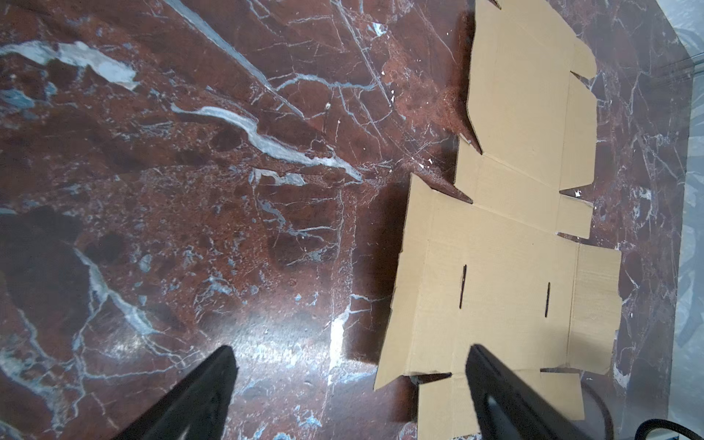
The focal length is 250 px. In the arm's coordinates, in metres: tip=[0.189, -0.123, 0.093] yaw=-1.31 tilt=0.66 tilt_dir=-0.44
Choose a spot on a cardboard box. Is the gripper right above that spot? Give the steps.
Cardboard box: pixel (499, 285)
Where the gripper would land: (296, 298)
Error right in the image ≈ 0.213 m
Error up in the image ≈ -0.012 m, after correcting for the viewing angle (in raw pixels, the point is above the landing spot)
Image right, in the arm's axes = (cos(yaw), sin(yaw)) = (cos(-1.31), sin(-1.31)) = (0.258, -0.966)
Image up, in the arm's axes = (-sin(yaw), cos(yaw)) = (0.966, 0.258)
Move = error right × image right + error up × image up = 0.213 × (0.258, -0.966) + (-0.012) × (0.966, 0.258) = (0.043, -0.209) m
New position = tip + move = (0.189, -0.123) + (0.043, -0.209) = (0.232, -0.332) m
Distance to move = √(0.043² + (-0.209)²) = 0.213 m
Lined up (within 0.02 m)? 0.213 ≥ 0.02, so no
